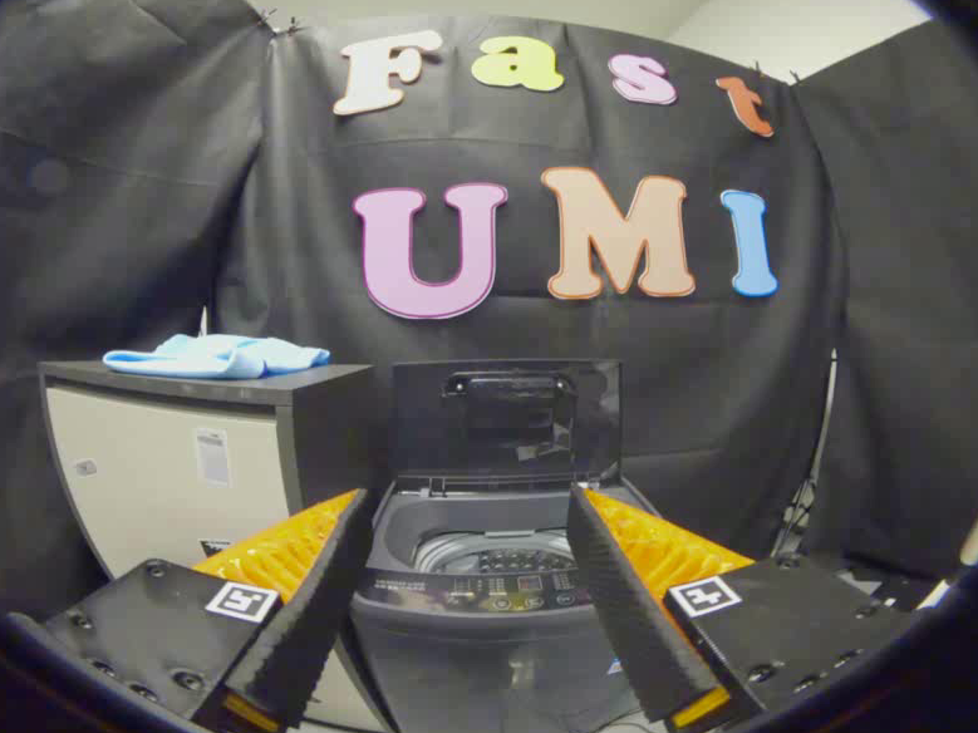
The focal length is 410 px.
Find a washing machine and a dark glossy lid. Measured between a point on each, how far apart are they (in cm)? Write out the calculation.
Washing machine: at (432, 626), depth ≈ 25.9 cm
Dark glossy lid: at (504, 422), depth ≈ 57.5 cm
Gap in the image plane ≈ 15.8 cm
Depth gap = 57.5 - 25.9 = 31.6 cm
Straight-line distance = √(gap in the image plane² + depth gap²) = √(15.8² + 31.6²) = 35.3 cm
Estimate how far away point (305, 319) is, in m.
0.77
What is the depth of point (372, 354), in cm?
78.6
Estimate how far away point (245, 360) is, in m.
0.34
